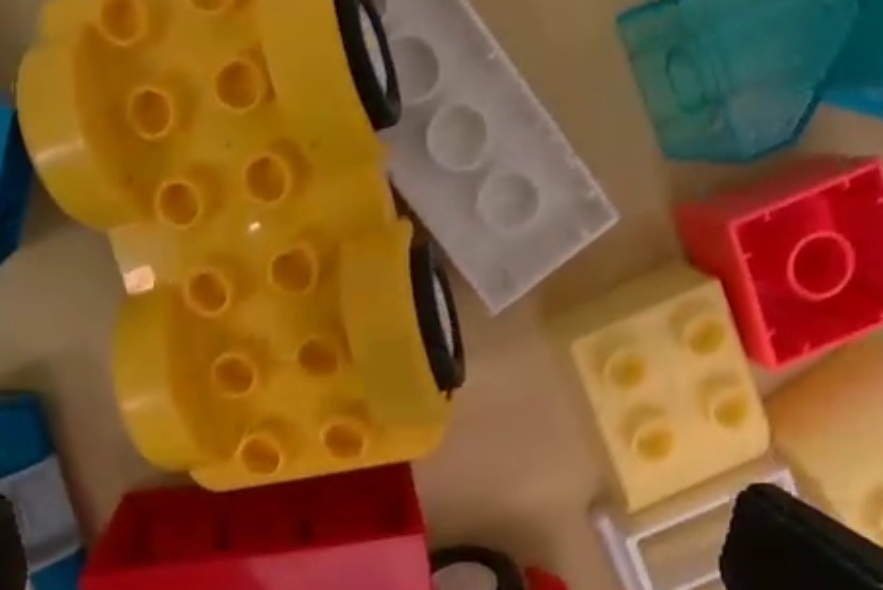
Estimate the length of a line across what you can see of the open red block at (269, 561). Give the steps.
True size ≈ 6.5 cm
Edges: (82, 589), (425, 538)
Apparent size = √((425 - 82)² + (589 - 538)²) = 347 px
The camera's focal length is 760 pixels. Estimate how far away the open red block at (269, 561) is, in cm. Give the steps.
Depth = focal length × true size / apparent size = 760 × 6.5 / 347 = 14.2 cm
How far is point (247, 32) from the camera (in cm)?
12.4
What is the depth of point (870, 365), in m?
0.170
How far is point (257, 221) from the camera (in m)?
0.133
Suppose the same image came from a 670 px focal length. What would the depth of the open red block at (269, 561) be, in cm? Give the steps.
Depth = focal length × true size / apparent size = 670 × 6.5 / 347 = 12.6 cm
